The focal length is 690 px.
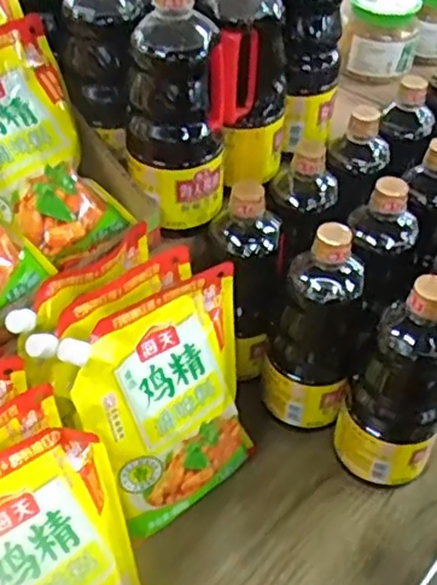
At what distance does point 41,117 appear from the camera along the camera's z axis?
695 millimetres

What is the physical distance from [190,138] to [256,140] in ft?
0.342

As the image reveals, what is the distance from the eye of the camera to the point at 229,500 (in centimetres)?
75.4

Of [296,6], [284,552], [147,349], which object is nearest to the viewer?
[147,349]

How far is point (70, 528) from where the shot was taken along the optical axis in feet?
1.751

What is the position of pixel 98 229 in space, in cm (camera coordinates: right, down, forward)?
(-12.3, -6.4, 70.5)

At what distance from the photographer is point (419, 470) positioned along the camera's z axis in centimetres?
71.8

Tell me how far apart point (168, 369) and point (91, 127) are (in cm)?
28.4

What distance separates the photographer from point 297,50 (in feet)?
2.589

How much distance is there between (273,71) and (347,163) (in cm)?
17.8

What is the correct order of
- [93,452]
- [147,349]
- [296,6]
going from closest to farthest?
[93,452]
[147,349]
[296,6]

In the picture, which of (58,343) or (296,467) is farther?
(296,467)

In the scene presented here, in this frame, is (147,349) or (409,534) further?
(409,534)

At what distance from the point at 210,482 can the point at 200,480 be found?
1.7 centimetres

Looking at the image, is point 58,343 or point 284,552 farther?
point 284,552

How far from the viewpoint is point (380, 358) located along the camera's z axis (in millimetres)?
646

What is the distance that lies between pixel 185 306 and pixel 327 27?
1.258 ft

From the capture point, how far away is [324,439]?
77.4cm

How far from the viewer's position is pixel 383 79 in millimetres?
1017

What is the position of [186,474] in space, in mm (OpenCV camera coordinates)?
(-32, 180, 678)

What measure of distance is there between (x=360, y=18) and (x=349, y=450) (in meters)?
0.607

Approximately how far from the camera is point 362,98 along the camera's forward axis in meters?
0.999

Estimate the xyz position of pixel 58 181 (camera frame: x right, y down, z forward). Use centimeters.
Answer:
(-15.6, -10.7, 67.3)
